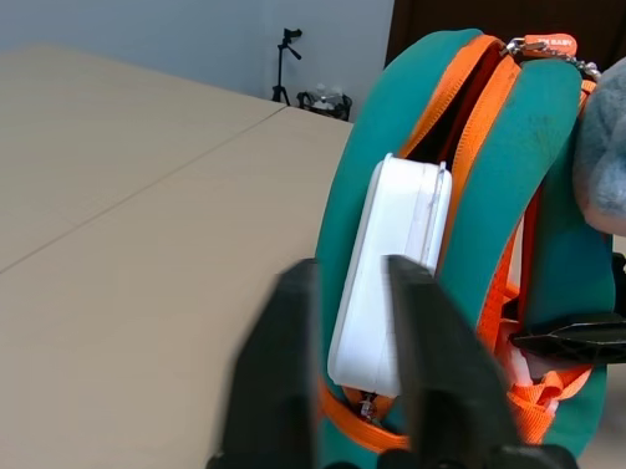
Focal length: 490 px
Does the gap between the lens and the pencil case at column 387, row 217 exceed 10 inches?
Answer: no
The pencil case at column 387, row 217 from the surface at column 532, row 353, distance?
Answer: 5.5 inches
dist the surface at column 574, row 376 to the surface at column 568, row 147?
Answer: 5.0 inches
